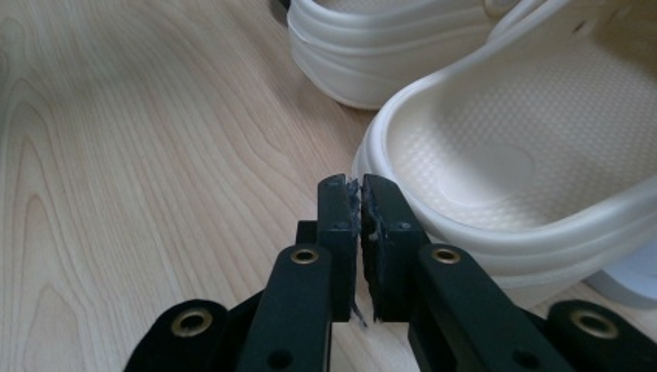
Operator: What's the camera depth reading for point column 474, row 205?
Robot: 128 millimeters
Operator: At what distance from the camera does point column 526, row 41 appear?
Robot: 136 millimeters
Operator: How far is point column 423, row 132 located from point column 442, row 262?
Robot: 80 millimeters
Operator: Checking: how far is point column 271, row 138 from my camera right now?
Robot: 199 millimeters
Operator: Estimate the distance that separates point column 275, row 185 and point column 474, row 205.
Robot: 100 millimeters
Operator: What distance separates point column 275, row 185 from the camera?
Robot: 181 millimeters
